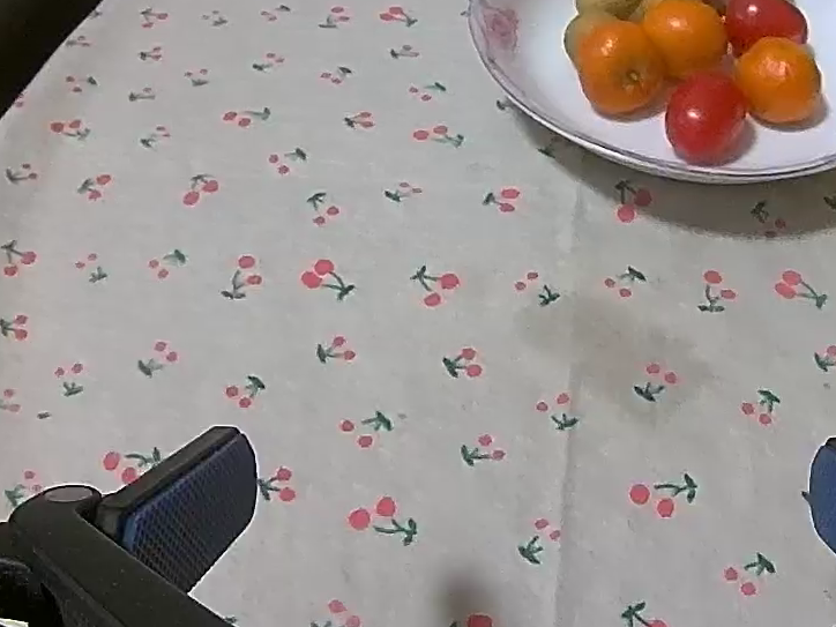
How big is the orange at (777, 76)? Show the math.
Real span ≈ 3.4 cm
Endpoints: (764, 38), (794, 122)
Span in the image = √((794 - 764)² + (122 - 38)²) = 89 px
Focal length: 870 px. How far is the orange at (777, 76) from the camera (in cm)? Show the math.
Distance from the camera = focal length · real span / span in the image = 870 · 3.4 / 89 = 33.2 cm
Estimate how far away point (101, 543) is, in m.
0.08
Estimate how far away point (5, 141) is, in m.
0.31
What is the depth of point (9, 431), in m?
0.24
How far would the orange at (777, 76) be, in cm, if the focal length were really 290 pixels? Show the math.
Distance from the camera = focal length · real span / span in the image = 290 · 3.4 / 89 = 11.1 cm
